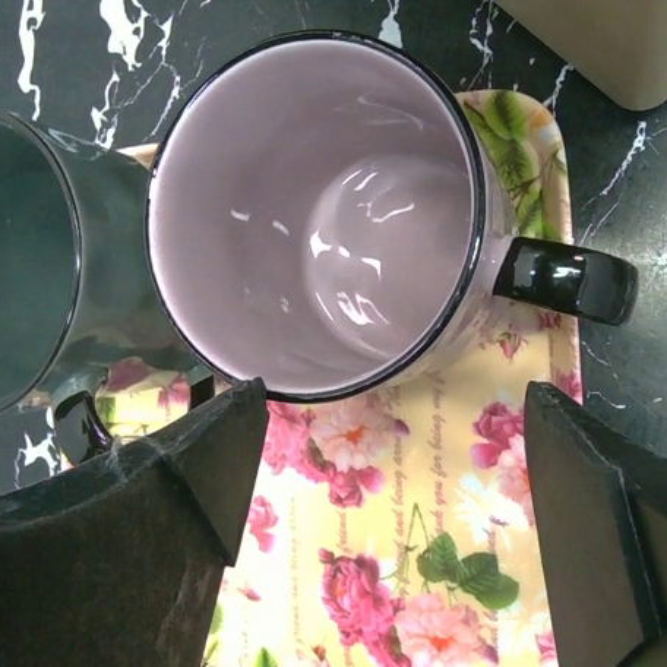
Poking the dark teal cup at pixel (x=10, y=302) so it drifts away from the mauve-pink cup at pixel (x=338, y=253): left or right side, as the camera sees it? Answer: right
Imagine arms parked at each side of the frame. Which arm, left or right, would need to stretch more to reach the dark teal cup at pixel (x=10, y=302)? Answer: right
